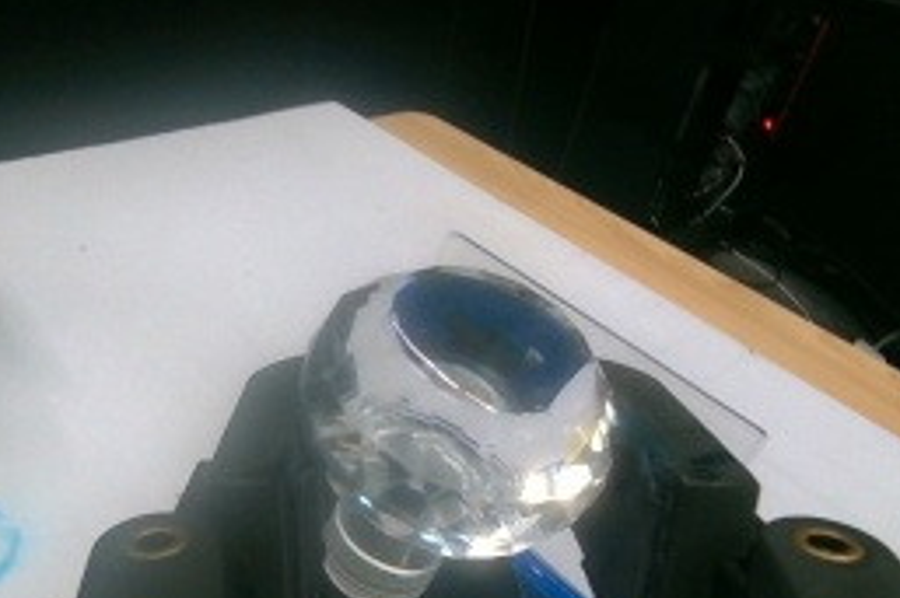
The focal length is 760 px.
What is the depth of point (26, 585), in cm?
26.3
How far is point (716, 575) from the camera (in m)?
0.08
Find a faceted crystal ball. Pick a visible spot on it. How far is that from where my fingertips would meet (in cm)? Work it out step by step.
Where the fingertips would meet: at (444, 442), depth ≈ 11.2 cm
Faceted crystal ball: at (404, 393), depth ≈ 8.2 cm
Ahead = object depth - fingertip depth = 8.2 - 11.2 = -3.0 cm
Right of the fingertips ≈ -0.7 cm
Down from the fingertips ≈ -0.7 cm
Total distance = sqrt(ahead^2 + right^2 + down^2) = sqrt((-3.0)^2 + (-0.7)^2 + (-0.7)^2) = 3.2 cm
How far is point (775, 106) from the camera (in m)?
1.85
